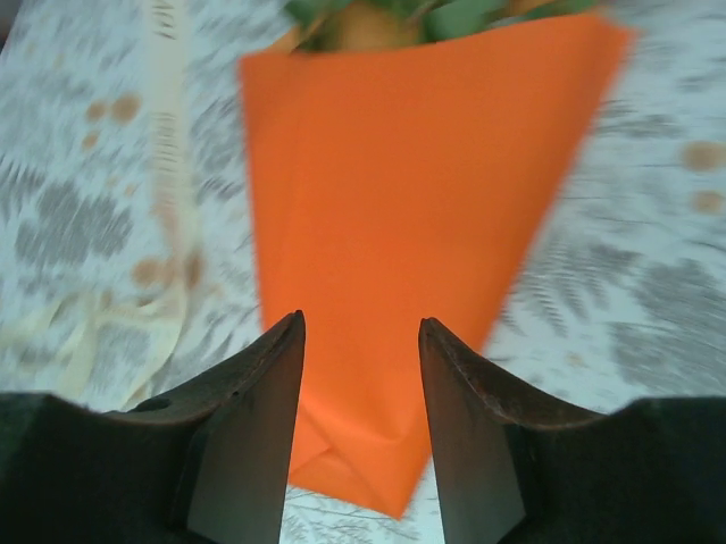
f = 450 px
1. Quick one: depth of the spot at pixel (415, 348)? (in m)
About 0.335 m from the camera.
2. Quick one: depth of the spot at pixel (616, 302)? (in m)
About 0.343 m from the camera.
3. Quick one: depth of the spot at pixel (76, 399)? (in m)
About 0.438 m from the camera.
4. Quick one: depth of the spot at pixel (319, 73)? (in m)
About 0.407 m from the camera.
